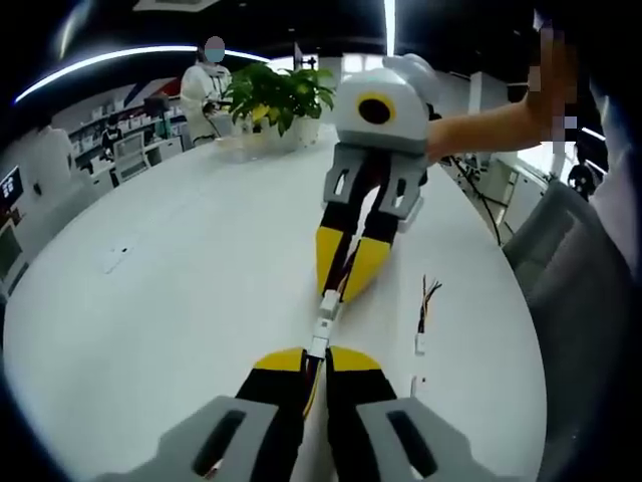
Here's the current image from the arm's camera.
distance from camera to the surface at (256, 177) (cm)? Close to 44.5cm.
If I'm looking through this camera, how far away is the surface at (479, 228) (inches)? 12.0in from the camera.
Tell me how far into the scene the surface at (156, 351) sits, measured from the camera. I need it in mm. Close to 128mm.
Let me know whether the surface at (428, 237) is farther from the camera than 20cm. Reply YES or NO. YES
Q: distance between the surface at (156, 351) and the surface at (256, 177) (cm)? Estimated: 40.5cm.
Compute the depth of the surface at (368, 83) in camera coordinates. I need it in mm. About 111mm.
